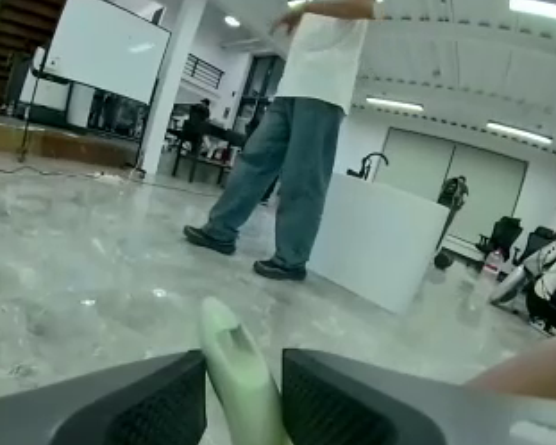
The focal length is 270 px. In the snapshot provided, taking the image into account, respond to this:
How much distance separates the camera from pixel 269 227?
2.256 meters

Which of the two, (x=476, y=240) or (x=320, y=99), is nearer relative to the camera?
(x=320, y=99)

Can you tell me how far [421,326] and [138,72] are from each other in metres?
3.228

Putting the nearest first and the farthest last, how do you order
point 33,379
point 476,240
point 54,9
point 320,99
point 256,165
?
point 33,379
point 320,99
point 256,165
point 54,9
point 476,240

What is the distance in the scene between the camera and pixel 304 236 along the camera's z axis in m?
1.228

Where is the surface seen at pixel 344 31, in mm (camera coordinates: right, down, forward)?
(322, -873, 1086)

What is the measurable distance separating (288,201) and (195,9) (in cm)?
329.2

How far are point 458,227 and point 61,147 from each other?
7478 mm

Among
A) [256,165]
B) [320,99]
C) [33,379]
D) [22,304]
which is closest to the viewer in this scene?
[33,379]

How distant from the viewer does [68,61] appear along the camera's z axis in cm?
181.2

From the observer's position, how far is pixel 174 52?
2852 millimetres

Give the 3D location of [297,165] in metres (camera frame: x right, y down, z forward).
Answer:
(0.089, -0.253, 1.180)

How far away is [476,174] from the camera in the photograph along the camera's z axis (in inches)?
219.19

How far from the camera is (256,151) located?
1.282 meters

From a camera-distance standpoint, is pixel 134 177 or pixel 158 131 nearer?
pixel 134 177

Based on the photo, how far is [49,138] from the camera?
2118mm

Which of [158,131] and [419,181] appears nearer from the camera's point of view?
[158,131]

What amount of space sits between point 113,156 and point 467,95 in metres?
5.602

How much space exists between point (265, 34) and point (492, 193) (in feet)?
18.933

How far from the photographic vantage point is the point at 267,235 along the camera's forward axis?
1.995m

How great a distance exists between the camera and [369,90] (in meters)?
5.215

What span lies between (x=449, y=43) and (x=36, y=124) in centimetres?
533.9

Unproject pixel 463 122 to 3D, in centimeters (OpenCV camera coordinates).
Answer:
(423.0, -222.9, 537.3)
